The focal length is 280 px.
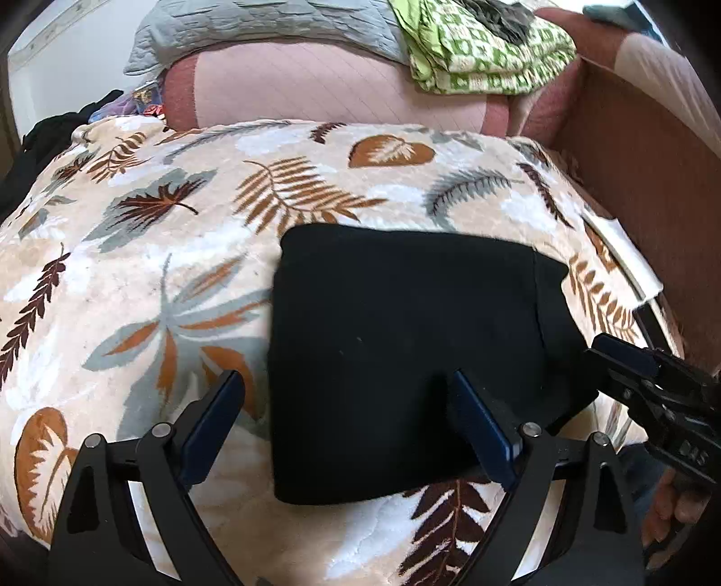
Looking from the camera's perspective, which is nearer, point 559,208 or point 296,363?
point 296,363

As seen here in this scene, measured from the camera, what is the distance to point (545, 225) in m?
0.29

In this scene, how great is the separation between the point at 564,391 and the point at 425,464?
0.341ft

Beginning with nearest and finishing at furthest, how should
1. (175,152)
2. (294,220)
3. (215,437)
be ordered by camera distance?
(215,437) → (294,220) → (175,152)

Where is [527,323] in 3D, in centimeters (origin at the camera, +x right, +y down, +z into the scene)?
(11.3, 1.8, 14.6)

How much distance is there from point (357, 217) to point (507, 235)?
17.0cm

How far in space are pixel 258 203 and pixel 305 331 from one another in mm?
180

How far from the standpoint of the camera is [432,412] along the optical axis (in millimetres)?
115

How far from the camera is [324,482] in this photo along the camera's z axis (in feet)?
0.33

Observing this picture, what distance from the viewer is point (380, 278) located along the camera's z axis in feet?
0.48

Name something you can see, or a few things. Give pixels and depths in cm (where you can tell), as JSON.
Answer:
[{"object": "leaf-patterned blanket", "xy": [149, 252], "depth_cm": 20.4}, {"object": "pink bolster", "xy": [333, 90], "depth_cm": 43.1}, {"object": "brown wooden wall", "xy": [644, 149]}, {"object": "green patterned blanket", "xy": [487, 49]}, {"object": "black pants", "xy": [405, 342], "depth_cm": 13.1}, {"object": "grey quilt", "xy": [253, 32]}]

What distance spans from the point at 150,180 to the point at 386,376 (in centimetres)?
36.4

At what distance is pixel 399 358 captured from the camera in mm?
127

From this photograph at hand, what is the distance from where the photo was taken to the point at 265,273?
20.5cm

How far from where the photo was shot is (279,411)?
119 mm

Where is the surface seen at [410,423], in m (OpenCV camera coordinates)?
(0.028, 0.057, 0.112)

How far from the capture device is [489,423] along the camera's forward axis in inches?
2.94

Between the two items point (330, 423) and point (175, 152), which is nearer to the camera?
point (330, 423)
